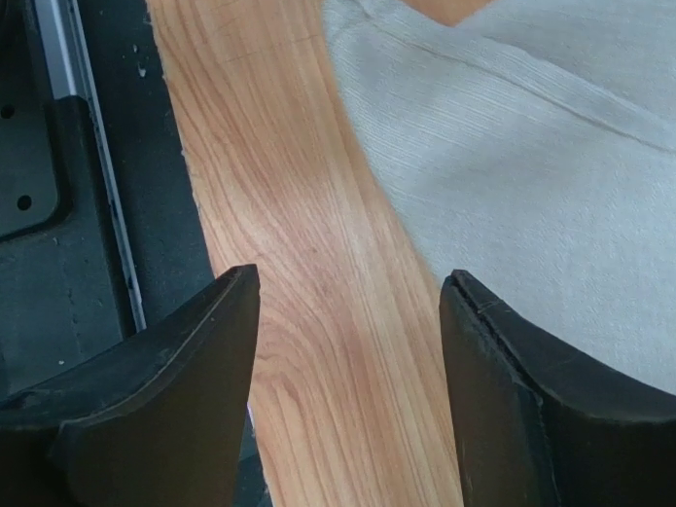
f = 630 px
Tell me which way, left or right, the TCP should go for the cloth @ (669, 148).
That's right.
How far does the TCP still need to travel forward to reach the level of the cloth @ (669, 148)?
7.6 centimeters from the fingertips.
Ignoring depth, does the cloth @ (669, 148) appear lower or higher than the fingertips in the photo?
The cloth @ (669, 148) is higher in the photo.
